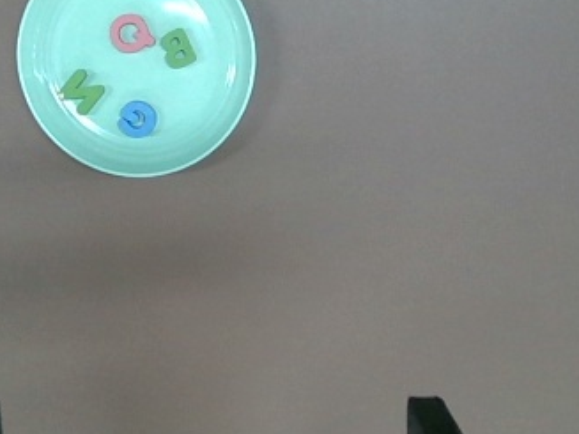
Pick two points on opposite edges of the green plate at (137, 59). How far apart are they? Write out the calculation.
Actual size ≈ 19.7 cm
Edges: (18, 56), (255, 56)
Size in pixels = 255 - 18 = 237 px
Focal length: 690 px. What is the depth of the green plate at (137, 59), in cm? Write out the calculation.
Depth = focal length · actual size / size in pixels = 690 · 19.7 / 237 = 57.4 cm
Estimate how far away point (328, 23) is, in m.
0.58
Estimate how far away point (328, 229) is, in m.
0.62
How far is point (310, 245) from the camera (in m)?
0.62
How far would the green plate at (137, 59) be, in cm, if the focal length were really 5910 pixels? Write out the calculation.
Depth = focal length · actual size / size in pixels = 5910 · 19.7 / 237 = 491.3 cm
